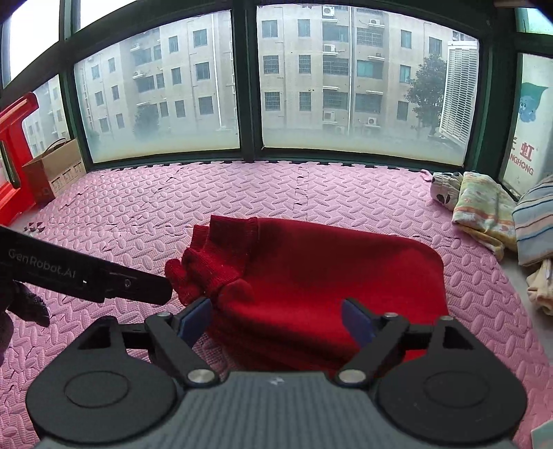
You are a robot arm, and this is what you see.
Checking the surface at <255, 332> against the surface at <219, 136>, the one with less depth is the surface at <255, 332>.
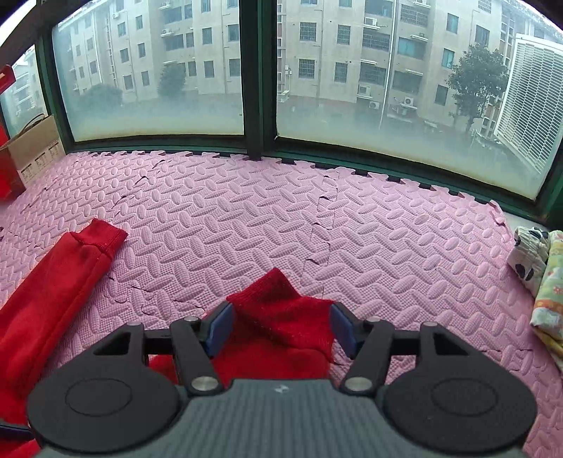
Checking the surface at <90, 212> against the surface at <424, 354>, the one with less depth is the surface at <424, 354>.
